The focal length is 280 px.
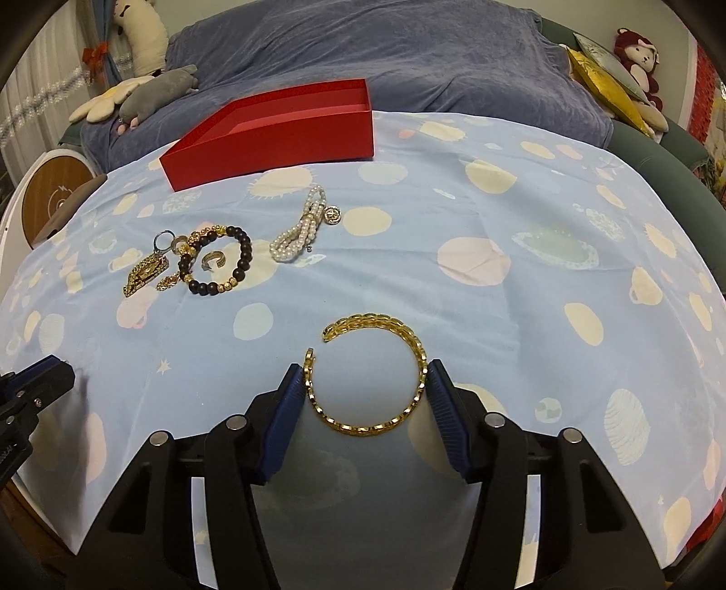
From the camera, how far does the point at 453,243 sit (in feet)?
0.583

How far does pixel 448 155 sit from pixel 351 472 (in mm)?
274

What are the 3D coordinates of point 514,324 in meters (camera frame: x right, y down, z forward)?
(0.082, 0.016, 0.137)

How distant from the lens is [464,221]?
192 mm

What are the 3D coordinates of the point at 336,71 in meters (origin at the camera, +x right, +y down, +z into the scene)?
(-0.090, -0.747, 0.712)

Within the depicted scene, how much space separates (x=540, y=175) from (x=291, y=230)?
26.9 cm

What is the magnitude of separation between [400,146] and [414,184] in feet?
0.278

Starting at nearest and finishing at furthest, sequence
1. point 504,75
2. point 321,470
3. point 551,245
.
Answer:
point 321,470, point 551,245, point 504,75

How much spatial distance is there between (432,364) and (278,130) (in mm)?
243

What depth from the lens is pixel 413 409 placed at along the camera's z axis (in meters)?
0.114

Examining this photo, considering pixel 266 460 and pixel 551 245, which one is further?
pixel 551 245

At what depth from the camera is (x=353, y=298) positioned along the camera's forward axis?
0.153 metres

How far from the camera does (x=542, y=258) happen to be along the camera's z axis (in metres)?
0.166

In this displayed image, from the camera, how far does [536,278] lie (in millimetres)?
155

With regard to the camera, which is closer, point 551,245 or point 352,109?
point 551,245

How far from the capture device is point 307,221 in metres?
0.183

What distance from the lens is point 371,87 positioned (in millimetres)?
666
